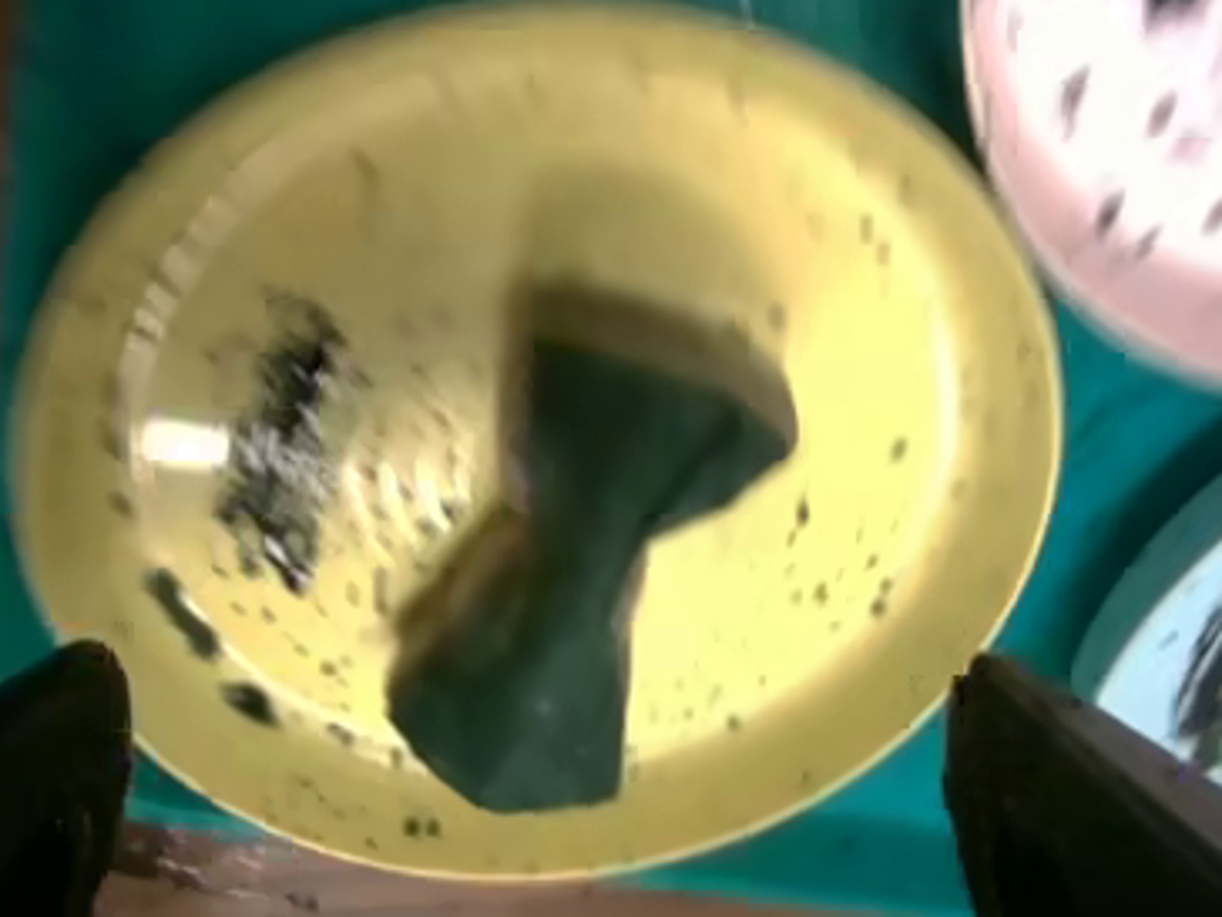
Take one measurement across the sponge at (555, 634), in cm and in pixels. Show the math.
Real span ≈ 9.7 cm
Opposite edges: (488, 809), (679, 314)
Apparent span = √((679 - 488)² + (809 - 314)²) = 531 px
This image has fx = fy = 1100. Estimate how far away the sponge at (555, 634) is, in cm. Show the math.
Distance = focal length · real span / apparent span = 1100 · 9.7 / 531 = 20.1 cm
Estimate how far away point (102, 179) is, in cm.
17.9
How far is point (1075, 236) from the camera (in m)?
0.19
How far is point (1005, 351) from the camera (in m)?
0.19
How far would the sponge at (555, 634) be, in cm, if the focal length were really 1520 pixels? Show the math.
Distance = focal length · real span / apparent span = 1520 · 9.7 / 531 = 27.8 cm
